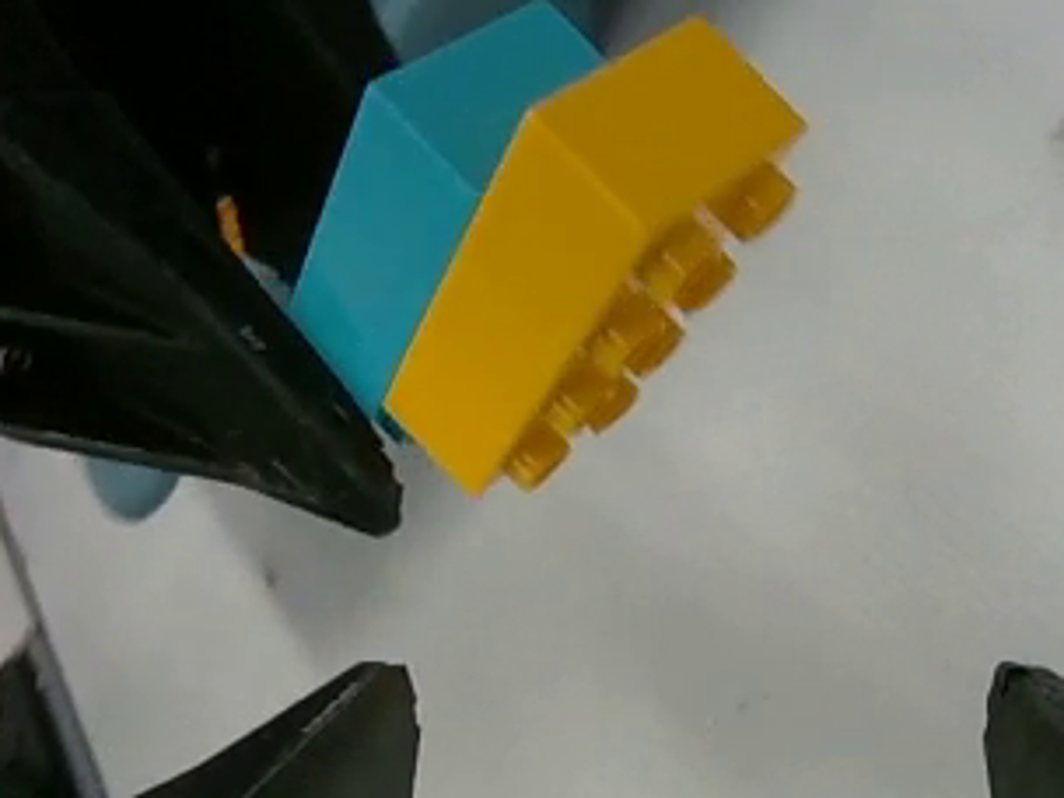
length of the orange-yellow brick at pixel (617,190) - 0.065m
the orange-yellow brick at pixel (617,190) distance from viewpoint - 0.147m
